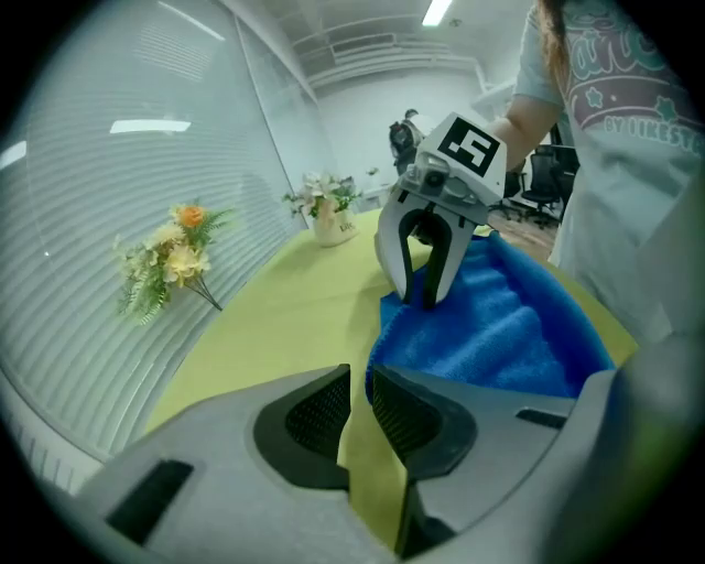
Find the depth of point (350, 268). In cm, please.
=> 29.1 cm
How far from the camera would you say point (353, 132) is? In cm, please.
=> 208.7 cm
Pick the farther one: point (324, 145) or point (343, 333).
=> point (324, 145)
